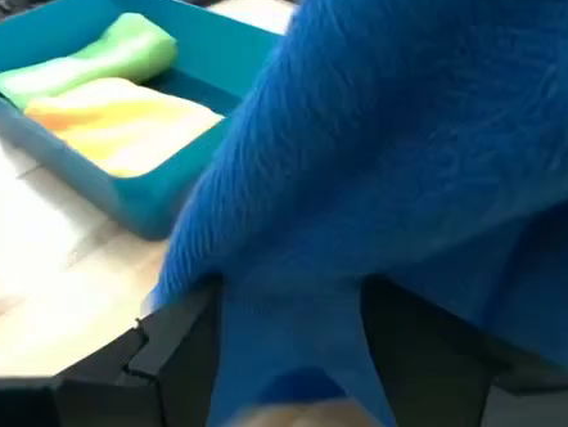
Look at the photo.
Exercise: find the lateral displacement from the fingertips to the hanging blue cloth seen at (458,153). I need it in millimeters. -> Right 26 millimeters.
